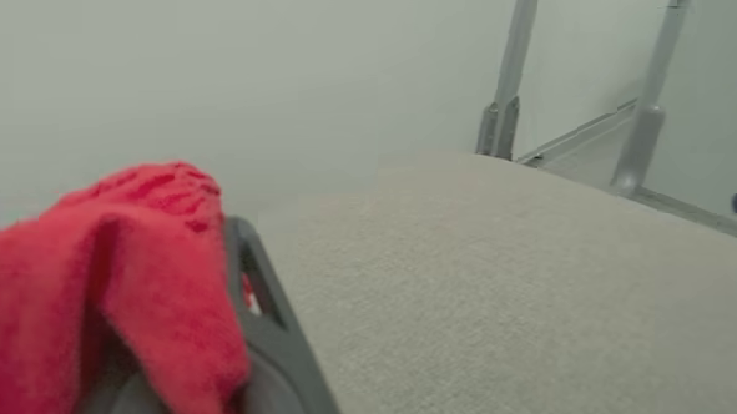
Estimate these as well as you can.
**Question:** Distance of the spot at <579, 373> relative to the spot at <247, 111> in cm? Tell me briefly.
**Answer:** Roughly 57.8 cm in a straight line.

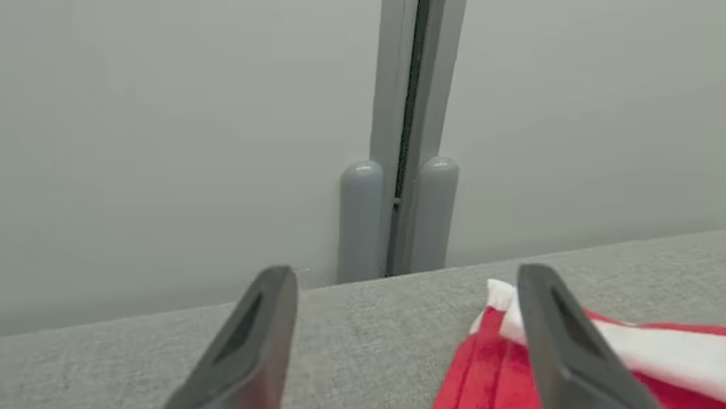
**Question:** Distance of the spot at <465, 58> relative to the spot at <274, 248> in cm? Tell me briefly.
**Answer:** Roughly 24.7 cm in a straight line.

